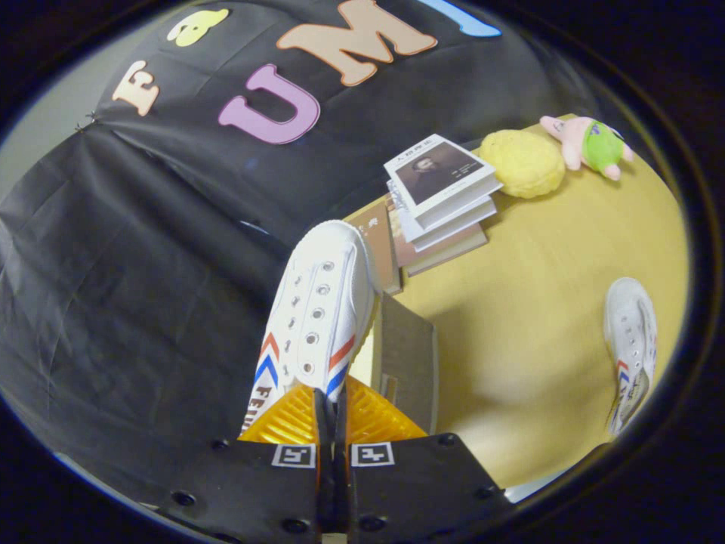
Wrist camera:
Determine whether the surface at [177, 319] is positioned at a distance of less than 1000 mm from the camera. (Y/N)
Y
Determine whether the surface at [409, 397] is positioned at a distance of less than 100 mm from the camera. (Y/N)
N
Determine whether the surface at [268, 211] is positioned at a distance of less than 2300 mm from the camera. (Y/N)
Y
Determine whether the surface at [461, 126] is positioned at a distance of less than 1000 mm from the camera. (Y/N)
Y
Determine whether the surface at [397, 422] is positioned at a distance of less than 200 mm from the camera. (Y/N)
Y
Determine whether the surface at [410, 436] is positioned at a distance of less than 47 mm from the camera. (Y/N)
N
